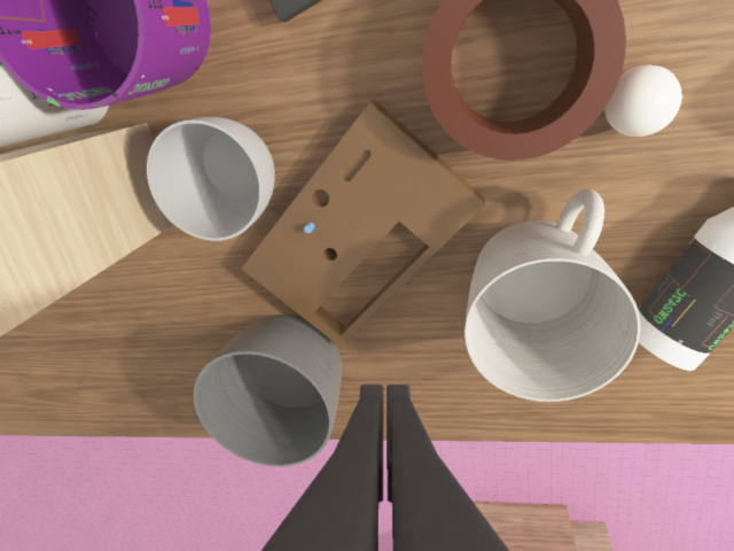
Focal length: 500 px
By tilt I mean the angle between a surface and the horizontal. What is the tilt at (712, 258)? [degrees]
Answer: 52
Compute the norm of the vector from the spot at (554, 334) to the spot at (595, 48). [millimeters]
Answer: 195
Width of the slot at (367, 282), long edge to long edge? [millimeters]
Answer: 29
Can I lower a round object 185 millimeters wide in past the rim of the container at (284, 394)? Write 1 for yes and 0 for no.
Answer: 0
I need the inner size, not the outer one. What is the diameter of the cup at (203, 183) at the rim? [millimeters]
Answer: 76
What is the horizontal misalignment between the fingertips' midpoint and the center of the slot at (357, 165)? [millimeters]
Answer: 54
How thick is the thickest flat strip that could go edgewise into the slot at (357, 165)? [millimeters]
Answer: 6
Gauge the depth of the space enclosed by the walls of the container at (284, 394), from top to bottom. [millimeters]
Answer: 63
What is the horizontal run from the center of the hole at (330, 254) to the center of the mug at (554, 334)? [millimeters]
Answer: 151
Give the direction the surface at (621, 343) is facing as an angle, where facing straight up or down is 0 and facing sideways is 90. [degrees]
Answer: 87
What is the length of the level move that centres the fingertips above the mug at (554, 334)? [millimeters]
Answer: 99
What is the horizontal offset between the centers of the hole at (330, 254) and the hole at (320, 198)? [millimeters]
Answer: 44
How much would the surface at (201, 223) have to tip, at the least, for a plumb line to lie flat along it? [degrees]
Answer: 5
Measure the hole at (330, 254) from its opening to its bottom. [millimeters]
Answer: 14
